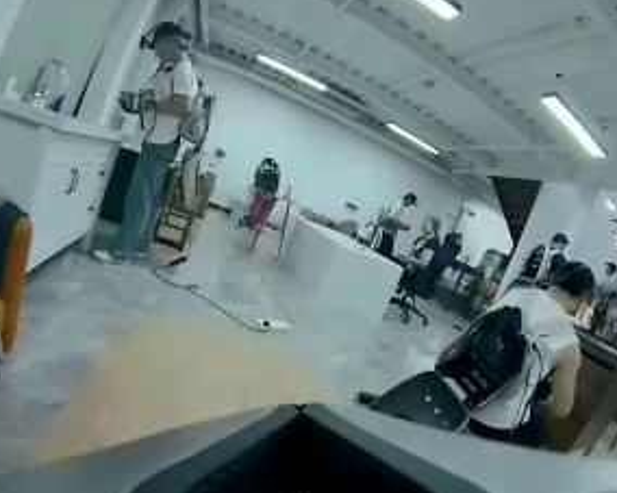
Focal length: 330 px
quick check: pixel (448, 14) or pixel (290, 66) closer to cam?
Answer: pixel (448, 14)
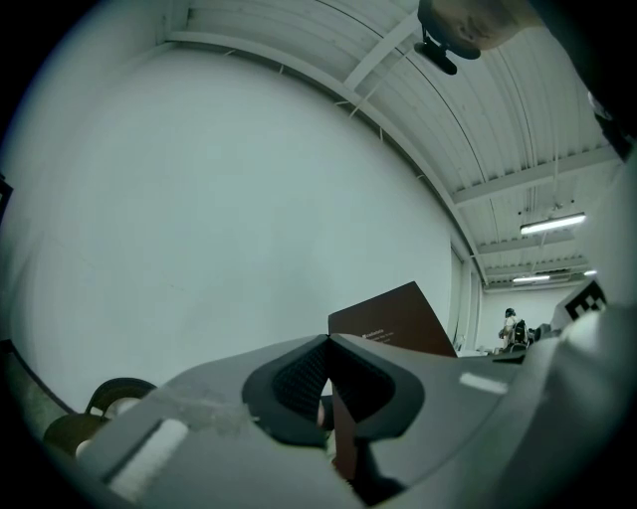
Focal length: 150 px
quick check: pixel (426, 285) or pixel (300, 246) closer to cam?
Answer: pixel (300, 246)
